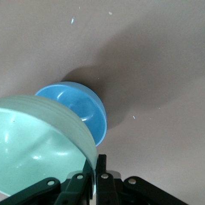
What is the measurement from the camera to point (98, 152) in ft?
1.200

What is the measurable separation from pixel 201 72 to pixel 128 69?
109mm

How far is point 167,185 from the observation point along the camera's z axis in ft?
1.197

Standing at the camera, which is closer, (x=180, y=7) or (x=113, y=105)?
(x=180, y=7)

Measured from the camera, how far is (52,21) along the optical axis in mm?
257

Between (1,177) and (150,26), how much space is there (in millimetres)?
257

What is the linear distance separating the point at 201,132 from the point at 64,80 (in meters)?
0.262

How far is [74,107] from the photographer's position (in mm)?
297

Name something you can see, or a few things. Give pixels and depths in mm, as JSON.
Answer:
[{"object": "blue bowl", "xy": [81, 106], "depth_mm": 294}, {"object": "green bowl", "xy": [29, 143], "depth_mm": 194}]

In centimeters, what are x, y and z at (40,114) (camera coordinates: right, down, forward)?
(-4.4, 0.8, 12.0)

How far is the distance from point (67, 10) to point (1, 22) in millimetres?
117

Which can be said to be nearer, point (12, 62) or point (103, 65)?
point (103, 65)

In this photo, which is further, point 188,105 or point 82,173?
point 188,105

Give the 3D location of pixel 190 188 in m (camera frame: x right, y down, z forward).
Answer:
(0.194, 0.187, 0.351)

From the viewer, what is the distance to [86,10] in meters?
0.238

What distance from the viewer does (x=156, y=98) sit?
10.94 inches

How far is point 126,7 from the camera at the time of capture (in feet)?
0.737

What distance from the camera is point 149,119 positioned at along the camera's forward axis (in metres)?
0.300
